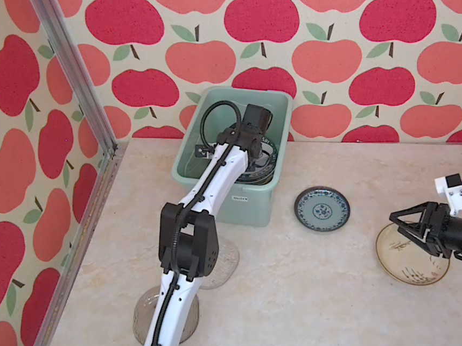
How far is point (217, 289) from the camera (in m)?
0.936
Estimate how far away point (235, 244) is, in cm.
102.0
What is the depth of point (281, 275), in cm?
96.1
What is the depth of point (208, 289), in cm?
93.7
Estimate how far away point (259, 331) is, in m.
0.873
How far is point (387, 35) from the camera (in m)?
1.012
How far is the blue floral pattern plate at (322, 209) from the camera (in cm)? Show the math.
True size ≈ 15.9 cm
Edges: (293, 209), (351, 209)
Apparent size = 351 - 293 = 58 px
Focal length ≈ 390 px
Distance from the camera = focal length * true size / apparent size = 390 * 15.9 / 58 = 106.9 cm
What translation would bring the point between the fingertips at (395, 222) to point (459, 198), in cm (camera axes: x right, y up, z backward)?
10.4, 4.8, 4.1
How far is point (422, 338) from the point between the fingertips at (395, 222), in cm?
30.0
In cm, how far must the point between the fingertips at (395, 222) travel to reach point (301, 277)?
30.2
